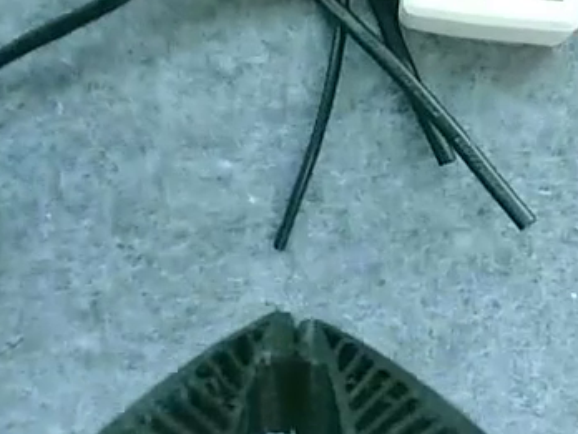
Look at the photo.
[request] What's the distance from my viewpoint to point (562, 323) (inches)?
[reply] Somewhere near 8.8 inches.
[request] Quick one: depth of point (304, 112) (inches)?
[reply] The camera is 8.9 inches from point (304, 112).
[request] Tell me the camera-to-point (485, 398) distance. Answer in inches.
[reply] The camera is 8.9 inches from point (485, 398).
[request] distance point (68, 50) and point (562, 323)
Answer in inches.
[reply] About 6.7 inches, straight-line.
